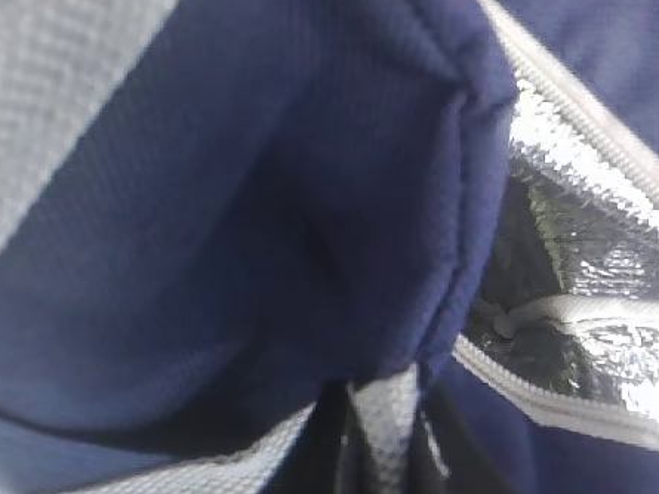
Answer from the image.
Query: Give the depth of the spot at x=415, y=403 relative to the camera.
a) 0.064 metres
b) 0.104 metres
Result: b)
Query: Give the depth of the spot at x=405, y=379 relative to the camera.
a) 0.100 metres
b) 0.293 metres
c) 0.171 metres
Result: a)
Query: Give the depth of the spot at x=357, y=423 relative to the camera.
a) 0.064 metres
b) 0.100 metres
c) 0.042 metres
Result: b)
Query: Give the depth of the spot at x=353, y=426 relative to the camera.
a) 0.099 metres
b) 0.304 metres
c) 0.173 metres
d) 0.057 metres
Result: a)
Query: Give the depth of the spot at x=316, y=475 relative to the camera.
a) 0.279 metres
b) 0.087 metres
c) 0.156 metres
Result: b)
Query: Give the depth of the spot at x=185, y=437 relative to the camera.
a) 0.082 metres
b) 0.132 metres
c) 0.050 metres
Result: b)
